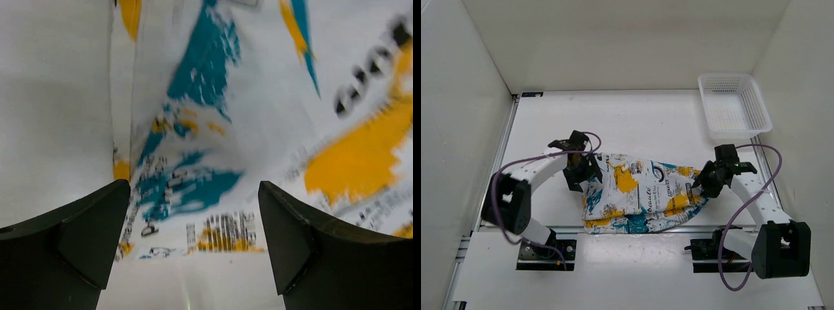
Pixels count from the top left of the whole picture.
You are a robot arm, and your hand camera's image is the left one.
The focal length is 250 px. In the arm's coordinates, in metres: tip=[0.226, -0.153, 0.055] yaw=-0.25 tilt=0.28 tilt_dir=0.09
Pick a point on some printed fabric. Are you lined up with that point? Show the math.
Printed fabric: at (213, 97)
Where the gripper would land: (177, 133)
Error right in the picture ≈ 0.026 m
Error up in the picture ≈ 0.025 m
Picture right, in the arm's axes = (cos(yaw), sin(yaw)) = (cos(-0.25), sin(-0.25)) = (0.969, -0.247)
Picture up, in the arm's axes = (-sin(yaw), cos(yaw)) = (0.247, 0.969)
Move = error right × picture right + error up × picture up = 0.026 × (0.969, -0.247) + 0.025 × (0.247, 0.969) = (0.031, 0.018) m
Goal = tip + move = (0.226, -0.153) + (0.031, 0.018) = (0.257, -0.135) m
Distance to move = √(0.031² + 0.018²) = 0.036 m
Lined up (within 0.02 m)? 0.036 ≥ 0.02, so no
